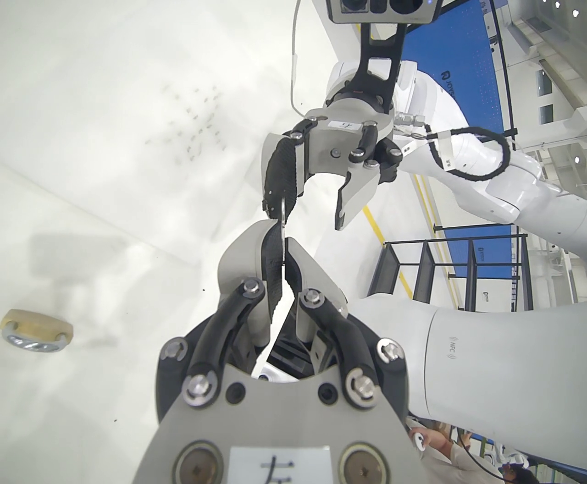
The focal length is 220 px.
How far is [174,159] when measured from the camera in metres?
0.24

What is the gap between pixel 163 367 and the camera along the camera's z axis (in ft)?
0.23

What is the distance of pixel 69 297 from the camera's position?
0.572ft

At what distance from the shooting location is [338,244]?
1.86 meters

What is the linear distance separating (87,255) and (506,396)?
1.888 ft

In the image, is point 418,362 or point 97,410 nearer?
point 97,410

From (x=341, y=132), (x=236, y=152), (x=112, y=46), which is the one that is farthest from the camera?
(x=236, y=152)

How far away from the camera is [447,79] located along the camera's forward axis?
212.8 cm

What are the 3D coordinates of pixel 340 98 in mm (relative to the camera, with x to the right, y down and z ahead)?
(51, -134, 201)

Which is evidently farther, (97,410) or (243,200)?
(243,200)

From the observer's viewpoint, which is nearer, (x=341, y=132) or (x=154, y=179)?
(x=341, y=132)

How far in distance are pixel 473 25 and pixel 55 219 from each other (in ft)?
10.22

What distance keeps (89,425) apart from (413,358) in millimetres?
483

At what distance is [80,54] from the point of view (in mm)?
175

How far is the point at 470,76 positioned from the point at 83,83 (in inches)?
122.25

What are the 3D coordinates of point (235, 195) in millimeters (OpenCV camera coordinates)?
(-68, -62, 295)

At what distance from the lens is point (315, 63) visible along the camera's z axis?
0.45 meters

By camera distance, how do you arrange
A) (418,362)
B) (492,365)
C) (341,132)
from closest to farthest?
1. (341,132)
2. (492,365)
3. (418,362)

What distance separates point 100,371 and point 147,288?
8.3cm

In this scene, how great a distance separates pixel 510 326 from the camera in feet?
1.16

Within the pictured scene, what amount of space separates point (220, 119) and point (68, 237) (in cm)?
21.1

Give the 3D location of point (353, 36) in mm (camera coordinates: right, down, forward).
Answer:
(712, -2163, 2181)

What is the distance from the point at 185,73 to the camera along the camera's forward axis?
0.25 metres
